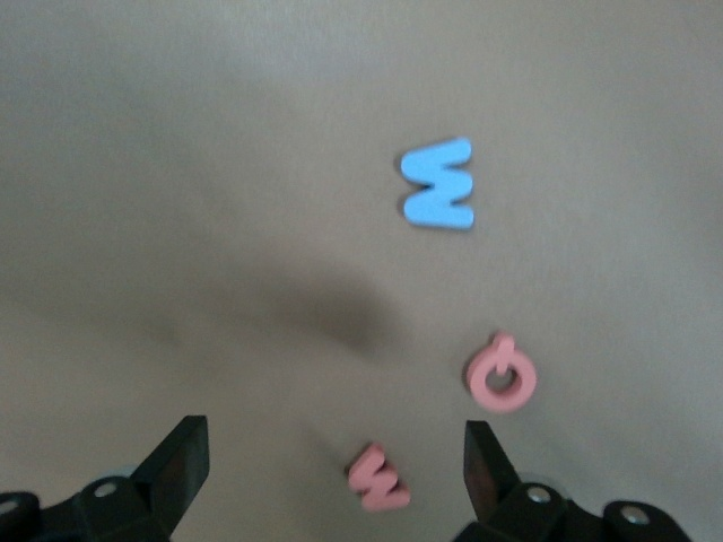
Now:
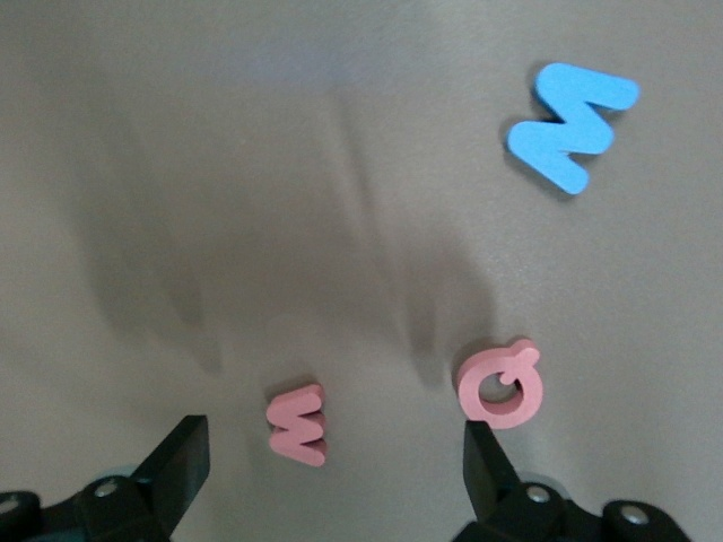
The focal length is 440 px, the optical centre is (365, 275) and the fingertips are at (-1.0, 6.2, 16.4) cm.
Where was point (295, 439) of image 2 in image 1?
[380, 493]
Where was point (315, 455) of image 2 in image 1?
[400, 497]
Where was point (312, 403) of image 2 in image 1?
[378, 460]
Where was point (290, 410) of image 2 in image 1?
[366, 472]
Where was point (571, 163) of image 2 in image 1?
[455, 207]
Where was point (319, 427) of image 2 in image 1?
[392, 475]
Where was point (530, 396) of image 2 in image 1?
[524, 373]
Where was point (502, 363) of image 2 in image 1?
[492, 357]
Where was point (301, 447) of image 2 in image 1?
[387, 497]
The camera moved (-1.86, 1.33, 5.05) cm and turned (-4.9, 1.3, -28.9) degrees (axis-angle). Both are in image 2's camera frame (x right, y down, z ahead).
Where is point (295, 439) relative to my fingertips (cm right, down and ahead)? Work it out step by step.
In image 1: (380, 493)
Lens distortion: small
With the camera's turn undone = (380, 493) rotated by (4.9, -1.3, 28.9) degrees = (276, 428)
Parallax in x = 276 - 295 = -19 px
Pixels from centre = 276 - 365 = -89 px
Depth = (focal length × move right - pixels from centre × move ahead) / parallax = (440 × (-1.86) - (-89) × 5.05) / (-19) = (-818.4 - (-449.45)) / (-19) = -368.95 / (-19) = 19.4 cm
Right of the camera = (x - centre x) × depth / focal length = (295 - 365) × 19.4 / 440 = -3.1 cm
Down from the camera = (y - centre y) × depth / focal length = (439 - 275) × 19.4 / 440 = 7.2 cm
From the fingertips = (right, down, depth) - fingertips = (-3.1, 7.2, 19.4) - (-1.0, 6.2, 16.4) = (-2.1, 1.0, 3.0) cm
Would closing now pinch that exact spot? no
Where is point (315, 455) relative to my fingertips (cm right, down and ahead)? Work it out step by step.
In image 1: (400, 497)
Lens distortion: small
With the camera's turn undone = (400, 497) rotated by (4.9, -1.3, 28.9) degrees = (291, 441)
Parallax in x = 291 - 315 = -24 px
Pixels from centre = 291 - 365 = -74 px
Depth = (focal length × move right - pixels from centre × move ahead) / parallax = (440 × (-1.86) - (-74) × 5.05) / (-24) = (-818.4 - (-373.7)) / (-24) = -444.7 / (-24) = 18.5 cm
Right of the camera = (x - centre x) × depth / focal length = (315 - 365) × 18.5 / 440 = -2.1 cm
Down from the camera = (y - centre y) × depth / focal length = (455 - 275) × 18.5 / 440 = 7.6 cm
From the fingertips = (right, down, depth) - fingertips = (-2.1, 7.6, 18.5) - (-1.0, 6.2, 16.4) = (-1.1, 1.4, 2.1) cm
Would closing now pinch that exact spot? no
